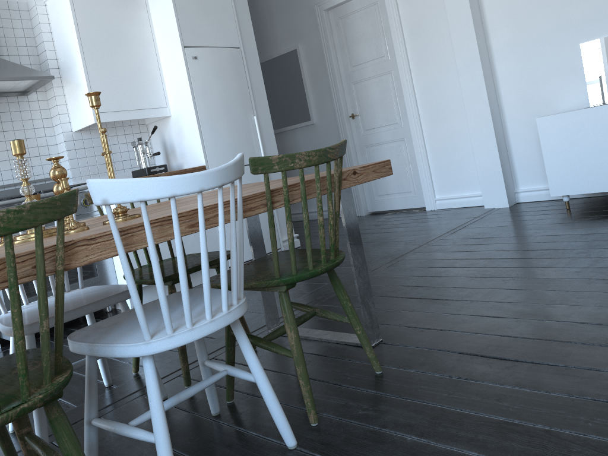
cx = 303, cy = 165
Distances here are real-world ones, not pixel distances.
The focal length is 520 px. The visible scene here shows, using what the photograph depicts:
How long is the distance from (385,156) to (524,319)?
370cm

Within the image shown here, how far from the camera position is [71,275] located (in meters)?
3.40

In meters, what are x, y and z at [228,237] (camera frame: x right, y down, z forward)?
(-0.59, 0.56, 4.10)

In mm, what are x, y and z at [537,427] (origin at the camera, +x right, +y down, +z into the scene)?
(597, 668, 1336)

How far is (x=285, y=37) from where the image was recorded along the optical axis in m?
6.34

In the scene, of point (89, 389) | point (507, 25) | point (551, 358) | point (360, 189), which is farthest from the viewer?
point (360, 189)

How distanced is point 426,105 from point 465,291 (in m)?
2.96

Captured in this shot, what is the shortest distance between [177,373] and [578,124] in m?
3.19

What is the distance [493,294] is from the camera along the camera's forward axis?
2404mm

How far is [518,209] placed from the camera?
4.38 metres

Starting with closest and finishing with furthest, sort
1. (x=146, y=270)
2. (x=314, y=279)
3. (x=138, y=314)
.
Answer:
(x=138, y=314) < (x=146, y=270) < (x=314, y=279)

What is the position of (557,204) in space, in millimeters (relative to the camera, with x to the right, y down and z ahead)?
(2070, 317, 4264)

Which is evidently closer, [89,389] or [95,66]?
[89,389]

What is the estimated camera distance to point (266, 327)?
2.59m

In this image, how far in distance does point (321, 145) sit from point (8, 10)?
11.3ft

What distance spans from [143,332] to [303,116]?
5171mm

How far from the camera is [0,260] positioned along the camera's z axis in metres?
1.05

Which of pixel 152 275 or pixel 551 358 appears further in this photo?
pixel 152 275

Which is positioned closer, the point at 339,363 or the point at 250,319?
the point at 339,363

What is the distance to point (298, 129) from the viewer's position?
6422 mm

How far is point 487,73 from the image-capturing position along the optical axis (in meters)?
4.62

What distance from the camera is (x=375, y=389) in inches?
67.7

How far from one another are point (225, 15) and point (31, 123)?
1750mm
